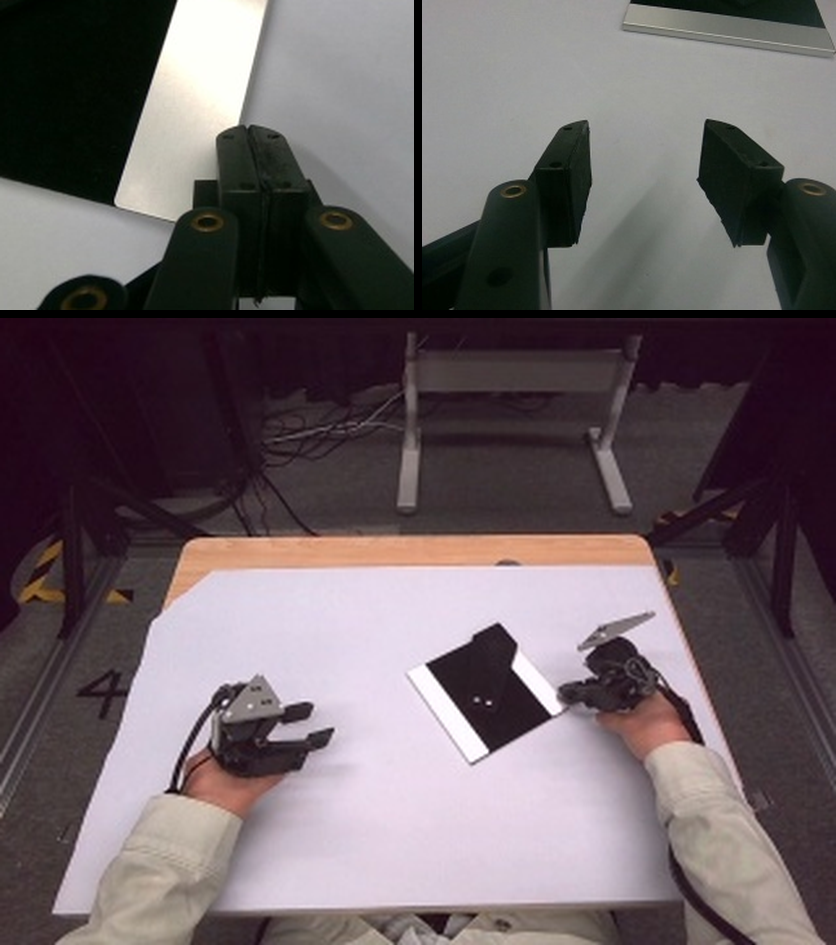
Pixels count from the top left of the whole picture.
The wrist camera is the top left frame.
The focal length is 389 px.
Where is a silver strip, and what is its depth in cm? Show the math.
Pixel: (211, 68)
Endpoints: (163, 51), (248, 77)
Apparent size = √((248 − 163)² + (77 − 51)²) = 89 px
Actual size ≈ 3.0 cm
Depth = focal length × actual size / apparent size = 389 × 3.0 / 89 = 13.1 cm
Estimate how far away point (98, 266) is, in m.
0.111
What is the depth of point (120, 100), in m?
0.125
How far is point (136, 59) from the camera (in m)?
0.129
